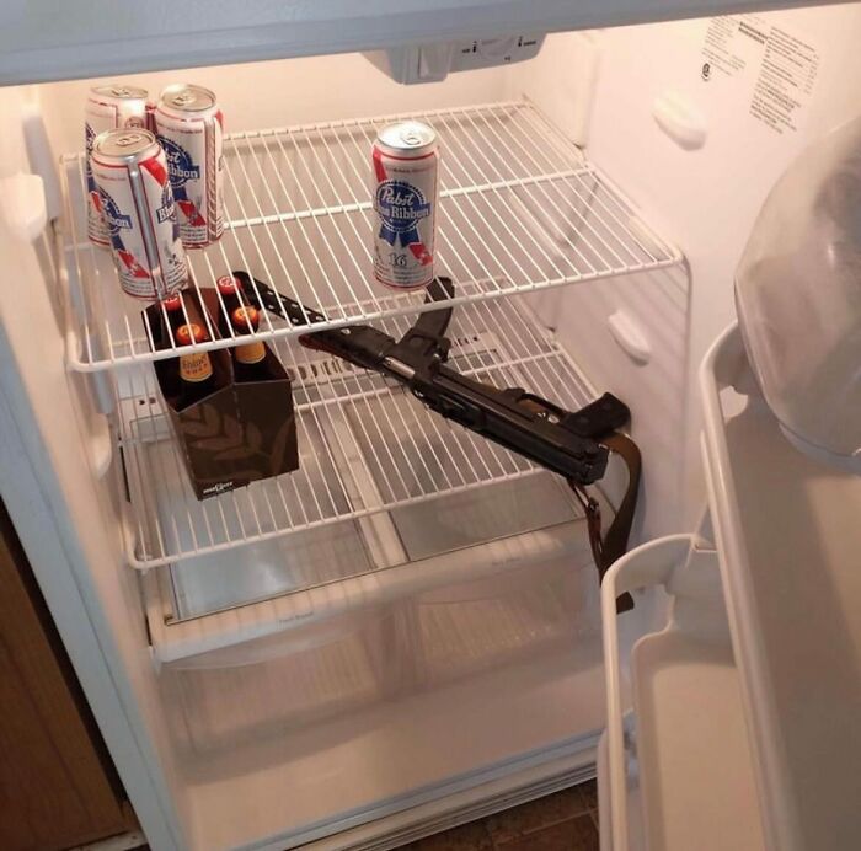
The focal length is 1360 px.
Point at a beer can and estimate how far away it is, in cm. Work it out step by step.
Position in the image: (139, 213)
Opposite edges: (119, 130), (160, 298)
Size in the image = sqrt((160 - 119)^2 + (298 - 130)^2) = 173 px
Actual size: about 15.0 cm
Distance from the camera = focal length * actual size / size in the image = 1360 * 15.0 / 173 = 117.9 cm
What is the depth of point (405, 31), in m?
0.946
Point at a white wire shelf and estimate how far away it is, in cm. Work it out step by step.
Position in the image: (327, 225)
Opposite edges: (67, 269), (618, 191)
Size in the image = sqrt((618 - 67)^2 + (269 - 191)^2) = 556 px
Actual size: about 64.1 cm
Distance from the camera = focal length * actual size / size in the image = 1360 * 64.1 / 556 = 156.8 cm
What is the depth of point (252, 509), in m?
1.548
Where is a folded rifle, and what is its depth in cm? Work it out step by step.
Position in the image: (485, 403)
Opposite edges: (238, 271), (636, 496)
Size in the image = sqrt((636 - 238)^2 + (496 - 271)^2) = 457 px
Actual size: about 47.8 cm
Distance from the camera = focal length * actual size / size in the image = 1360 * 47.8 / 457 = 142.2 cm
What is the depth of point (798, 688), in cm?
104.1
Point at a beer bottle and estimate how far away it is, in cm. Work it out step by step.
Position in the image: (194, 368)
Opposite edges: (192, 322), (196, 401)
Size in the image = sqrt((196 - 192)^2 + (401 - 322)^2) = 79 px
Actual size: about 7.9 cm
Distance from the camera = focal length * actual size / size in the image = 1360 * 7.9 / 79 = 136.0 cm
